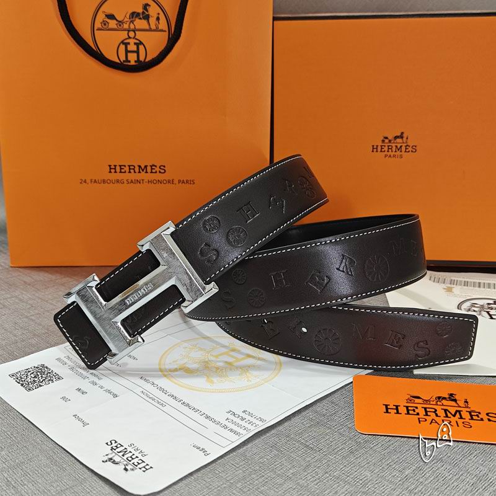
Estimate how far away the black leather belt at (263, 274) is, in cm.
39.4
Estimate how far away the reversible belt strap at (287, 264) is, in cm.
39.4
